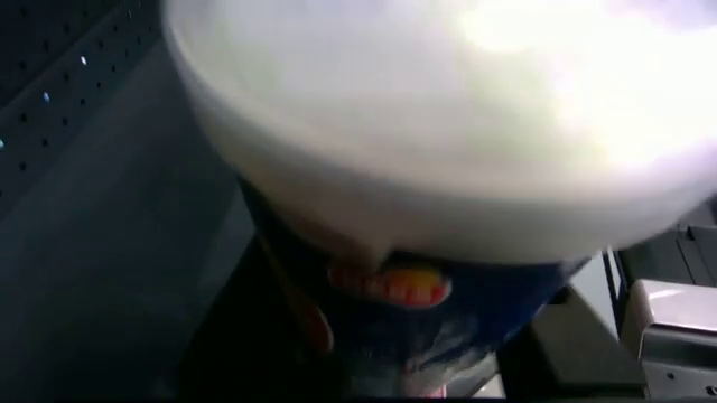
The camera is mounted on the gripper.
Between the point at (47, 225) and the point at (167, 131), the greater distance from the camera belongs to the point at (167, 131).
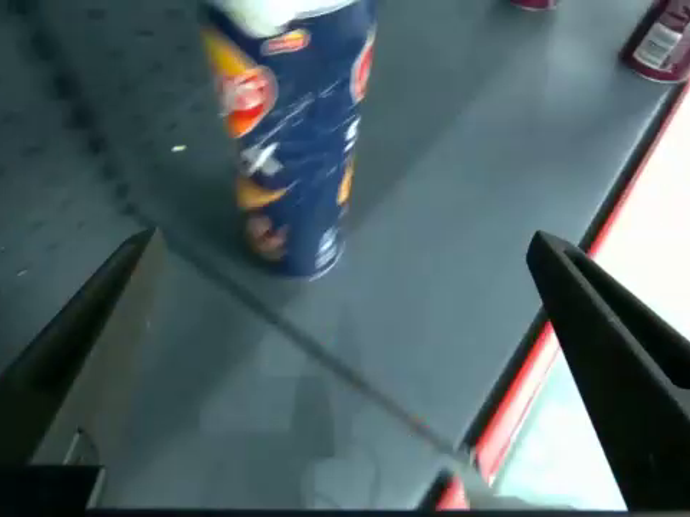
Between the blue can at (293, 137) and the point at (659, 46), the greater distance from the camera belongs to the point at (659, 46).
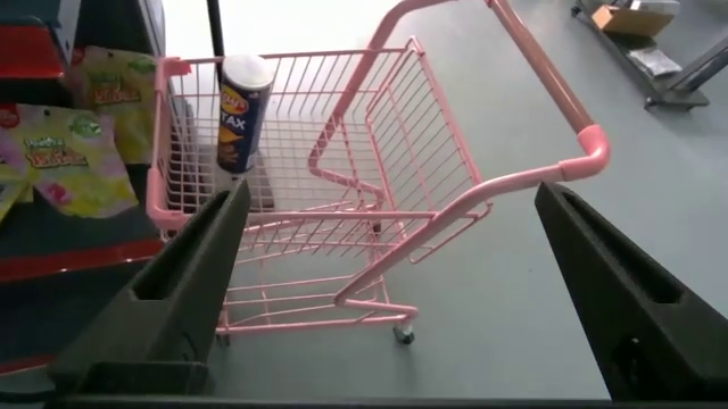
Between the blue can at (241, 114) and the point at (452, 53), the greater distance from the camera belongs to the point at (452, 53).
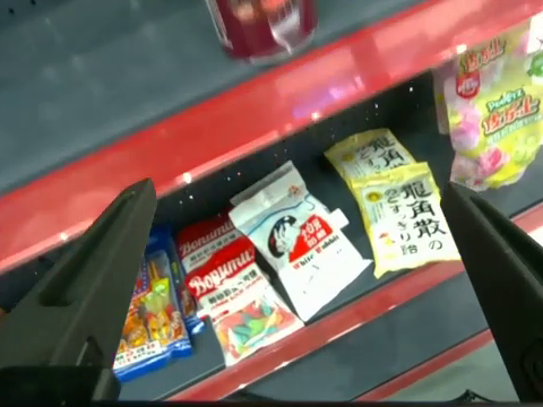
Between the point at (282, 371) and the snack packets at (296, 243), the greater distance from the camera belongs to the point at (282, 371).
